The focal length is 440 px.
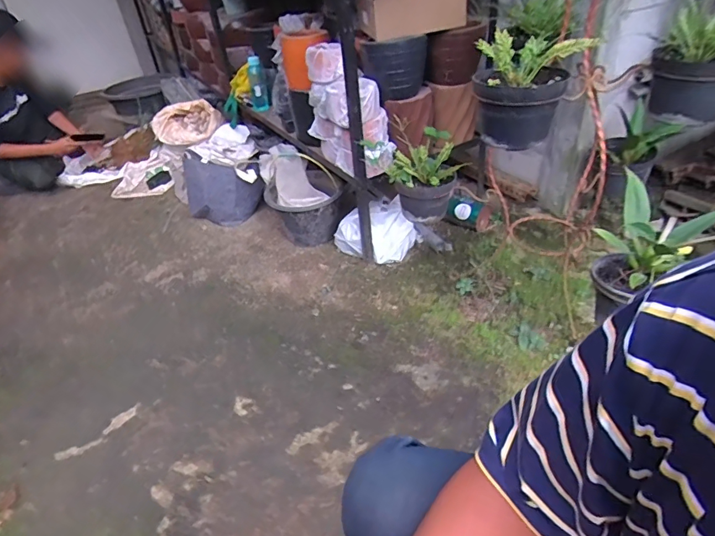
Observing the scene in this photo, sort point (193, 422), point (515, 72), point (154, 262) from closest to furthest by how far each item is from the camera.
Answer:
point (515, 72) → point (193, 422) → point (154, 262)

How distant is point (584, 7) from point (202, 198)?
1.385m

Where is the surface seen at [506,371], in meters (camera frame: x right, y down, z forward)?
(0.375, 0.260, 1.111)

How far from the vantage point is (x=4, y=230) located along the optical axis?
6.340 ft

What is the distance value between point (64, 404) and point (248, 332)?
49.7 cm

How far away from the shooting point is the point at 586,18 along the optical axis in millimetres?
1235

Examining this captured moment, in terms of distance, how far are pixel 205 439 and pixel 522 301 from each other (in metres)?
0.972

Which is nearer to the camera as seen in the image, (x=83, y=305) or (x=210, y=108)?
(x=83, y=305)

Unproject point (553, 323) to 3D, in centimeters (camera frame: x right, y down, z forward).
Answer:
(55.2, 15.7, 124.2)

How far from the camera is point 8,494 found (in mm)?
951

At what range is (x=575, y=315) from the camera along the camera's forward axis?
1271 millimetres

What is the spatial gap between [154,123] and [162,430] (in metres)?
1.764

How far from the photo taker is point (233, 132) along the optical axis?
2.114 m

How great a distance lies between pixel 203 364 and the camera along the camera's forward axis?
122.5 centimetres

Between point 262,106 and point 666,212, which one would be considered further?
point 262,106

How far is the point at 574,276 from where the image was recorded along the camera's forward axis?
142.1cm

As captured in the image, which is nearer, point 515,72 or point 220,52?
point 515,72

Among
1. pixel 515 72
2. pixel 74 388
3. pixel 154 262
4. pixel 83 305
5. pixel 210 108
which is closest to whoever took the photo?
pixel 515 72

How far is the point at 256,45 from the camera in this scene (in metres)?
2.013

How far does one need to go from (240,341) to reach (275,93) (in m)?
1.147

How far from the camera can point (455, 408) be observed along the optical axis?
3.414 feet

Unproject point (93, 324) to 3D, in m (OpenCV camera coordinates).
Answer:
(-0.856, 0.182, 1.427)

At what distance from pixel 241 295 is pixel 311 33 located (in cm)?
91.0
